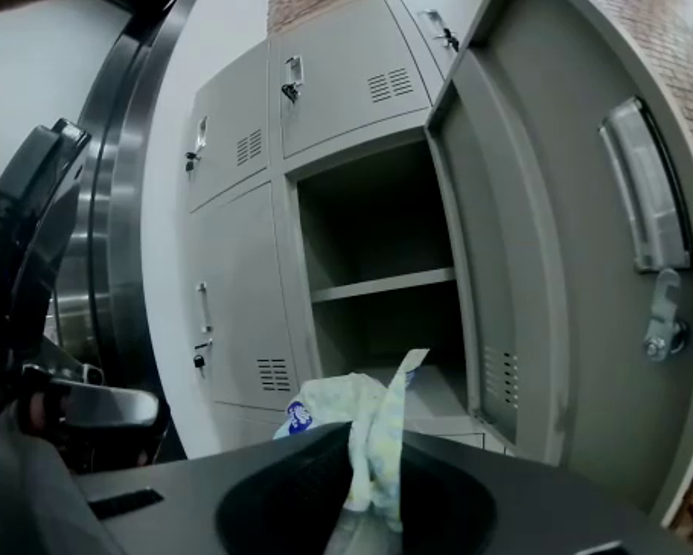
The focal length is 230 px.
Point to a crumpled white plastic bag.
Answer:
[369, 407]

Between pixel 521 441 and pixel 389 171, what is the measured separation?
0.474 metres

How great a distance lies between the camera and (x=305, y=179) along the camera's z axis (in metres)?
0.421

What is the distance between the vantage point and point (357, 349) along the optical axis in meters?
0.646

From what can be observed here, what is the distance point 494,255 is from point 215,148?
61.8 centimetres

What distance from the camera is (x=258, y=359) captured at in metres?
0.414

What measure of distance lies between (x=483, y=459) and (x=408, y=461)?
0.094 ft

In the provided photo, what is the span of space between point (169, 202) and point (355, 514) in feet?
2.405

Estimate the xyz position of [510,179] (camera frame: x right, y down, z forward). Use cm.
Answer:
(13.7, -8.9, 16.5)

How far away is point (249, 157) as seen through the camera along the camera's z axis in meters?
0.445

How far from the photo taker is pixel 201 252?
49.1cm

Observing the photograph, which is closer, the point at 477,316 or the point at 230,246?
the point at 477,316

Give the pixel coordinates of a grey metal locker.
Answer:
[376, 337]

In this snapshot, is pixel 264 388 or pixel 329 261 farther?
pixel 329 261

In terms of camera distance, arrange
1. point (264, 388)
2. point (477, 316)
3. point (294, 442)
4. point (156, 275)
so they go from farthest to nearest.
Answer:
point (156, 275) → point (264, 388) → point (477, 316) → point (294, 442)

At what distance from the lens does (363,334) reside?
727mm

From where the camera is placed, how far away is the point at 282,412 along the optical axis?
0.390 m

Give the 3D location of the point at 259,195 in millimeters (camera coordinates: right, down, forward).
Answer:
(-165, -157, 425)

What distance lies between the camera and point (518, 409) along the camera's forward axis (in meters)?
0.170

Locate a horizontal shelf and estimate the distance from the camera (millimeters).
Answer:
(383, 285), 378 millimeters
